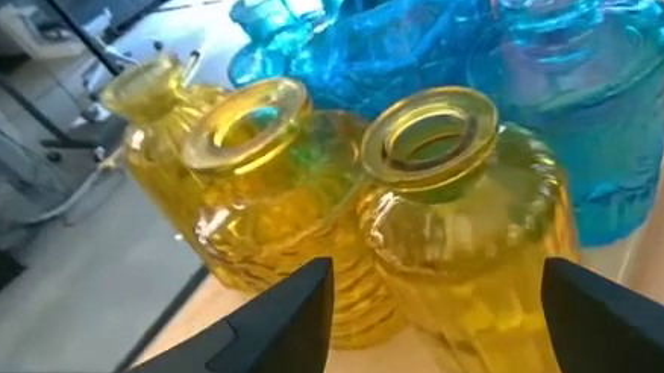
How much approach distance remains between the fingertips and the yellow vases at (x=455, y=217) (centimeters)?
1.2
